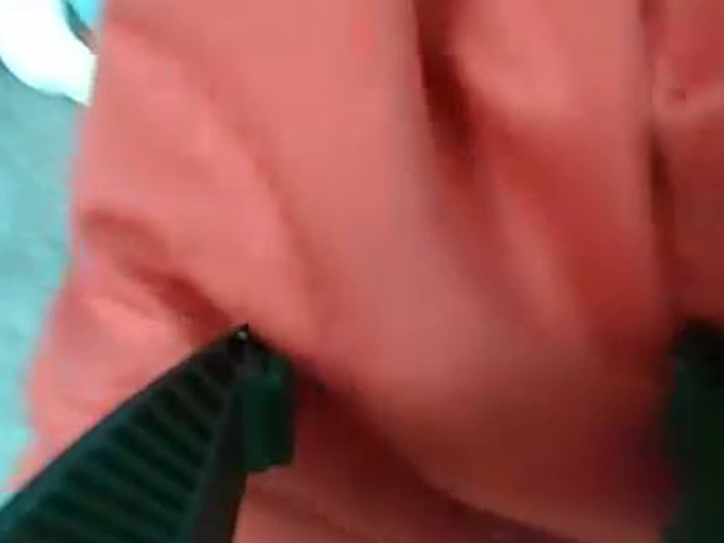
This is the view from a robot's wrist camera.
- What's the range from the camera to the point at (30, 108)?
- around 16.2 cm
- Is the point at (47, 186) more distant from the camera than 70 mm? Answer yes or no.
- yes
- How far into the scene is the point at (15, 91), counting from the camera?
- around 16.2 cm
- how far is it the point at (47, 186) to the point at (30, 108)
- around 1.4 cm
